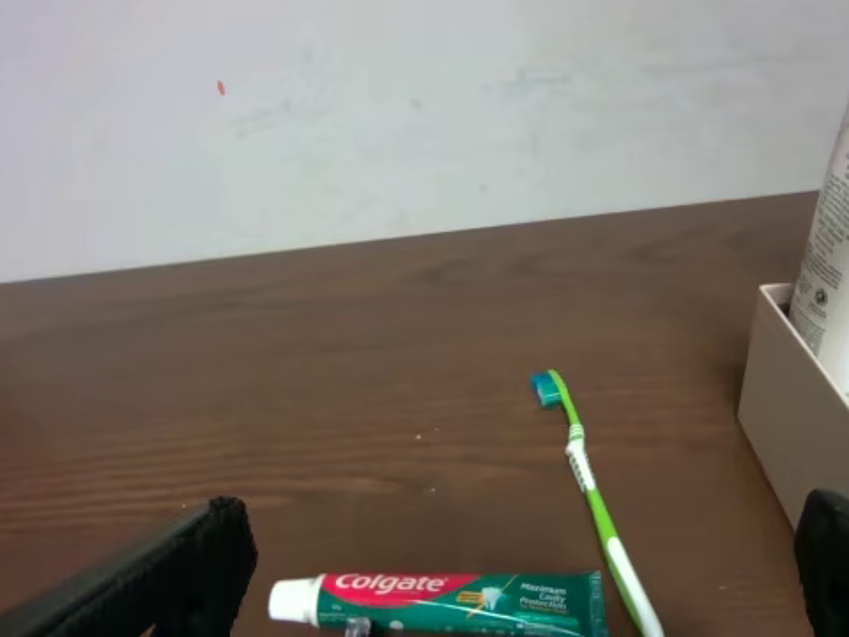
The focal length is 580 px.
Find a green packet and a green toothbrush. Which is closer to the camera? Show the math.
Green packet: pixel (535, 604), depth ~ 24.2 cm
Green toothbrush: pixel (550, 388), depth ~ 37.5 cm
Depths: 24.2 < 37.5
Answer: green packet
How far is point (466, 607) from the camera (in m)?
0.24
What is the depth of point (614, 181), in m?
0.61
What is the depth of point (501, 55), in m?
0.54
